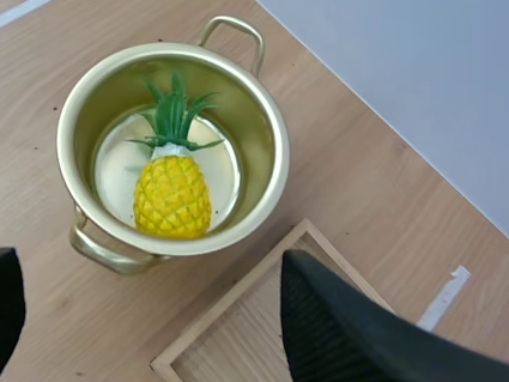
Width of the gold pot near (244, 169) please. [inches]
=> 6.4 inches.
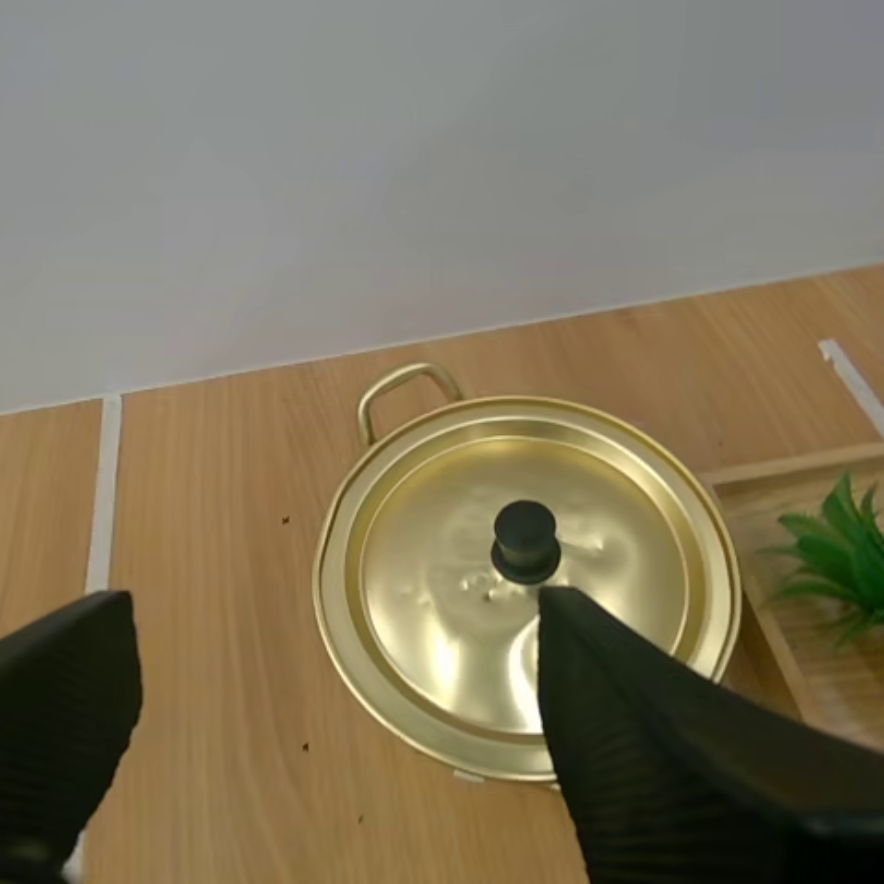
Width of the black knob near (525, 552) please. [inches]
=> 1.0 inches.
